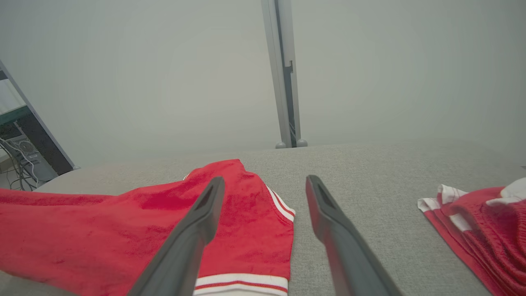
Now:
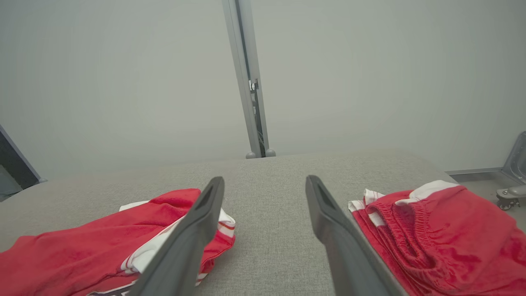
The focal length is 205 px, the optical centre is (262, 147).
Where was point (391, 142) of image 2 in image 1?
[440, 133]
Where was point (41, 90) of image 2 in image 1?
[74, 78]
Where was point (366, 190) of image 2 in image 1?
[443, 187]
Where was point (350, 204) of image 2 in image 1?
[420, 203]
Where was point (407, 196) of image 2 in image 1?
[498, 195]
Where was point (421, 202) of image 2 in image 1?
[523, 202]
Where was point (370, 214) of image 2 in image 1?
[451, 216]
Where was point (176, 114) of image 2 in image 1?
[205, 102]
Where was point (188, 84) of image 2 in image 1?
[218, 69]
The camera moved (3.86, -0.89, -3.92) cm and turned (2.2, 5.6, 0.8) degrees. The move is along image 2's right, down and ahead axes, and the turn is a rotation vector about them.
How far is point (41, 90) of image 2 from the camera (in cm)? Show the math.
Match in image 1: (74, 78)
Lens distortion: too large to triangulate
Depth by eye ≈ 66.9 cm
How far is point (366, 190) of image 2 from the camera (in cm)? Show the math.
Match in image 1: (443, 187)
Lens distortion: too large to triangulate
Depth by eye ≈ 28.5 cm
